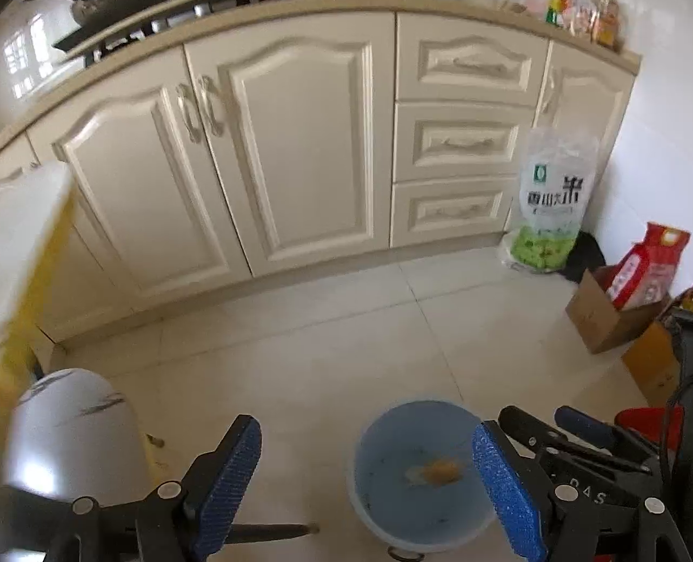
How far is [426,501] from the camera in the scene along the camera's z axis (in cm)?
53.6

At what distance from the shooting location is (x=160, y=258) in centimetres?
80.0

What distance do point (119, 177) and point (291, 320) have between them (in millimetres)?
602

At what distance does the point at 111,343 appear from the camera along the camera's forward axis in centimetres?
92.2

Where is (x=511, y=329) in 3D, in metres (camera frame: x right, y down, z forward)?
(0.471, 0.128, 0.877)

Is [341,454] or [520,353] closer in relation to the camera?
[341,454]

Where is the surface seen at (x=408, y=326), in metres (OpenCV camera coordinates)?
(0.170, 0.123, 0.902)

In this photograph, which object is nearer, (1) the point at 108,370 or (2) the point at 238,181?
(2) the point at 238,181

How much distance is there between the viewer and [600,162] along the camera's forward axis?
2.831 feet

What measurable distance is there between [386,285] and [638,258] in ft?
2.510

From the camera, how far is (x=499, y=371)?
0.789 metres

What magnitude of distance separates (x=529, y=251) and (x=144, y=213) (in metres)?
1.086

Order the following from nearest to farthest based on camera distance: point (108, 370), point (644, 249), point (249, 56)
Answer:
point (249, 56), point (644, 249), point (108, 370)

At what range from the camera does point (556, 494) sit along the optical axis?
6.2 cm

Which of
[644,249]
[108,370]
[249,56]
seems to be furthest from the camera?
[108,370]

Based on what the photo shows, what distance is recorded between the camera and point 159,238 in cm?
75.6

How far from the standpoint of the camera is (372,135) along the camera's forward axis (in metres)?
0.715

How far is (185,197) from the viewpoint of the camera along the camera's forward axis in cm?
70.4

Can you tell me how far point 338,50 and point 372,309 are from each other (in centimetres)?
67.8

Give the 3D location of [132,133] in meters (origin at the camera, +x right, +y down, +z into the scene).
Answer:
(-0.442, -0.327, 0.548)

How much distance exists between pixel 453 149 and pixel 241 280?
0.678m

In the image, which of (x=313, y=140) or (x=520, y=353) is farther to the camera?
(x=520, y=353)

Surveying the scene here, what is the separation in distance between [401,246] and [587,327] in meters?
0.625
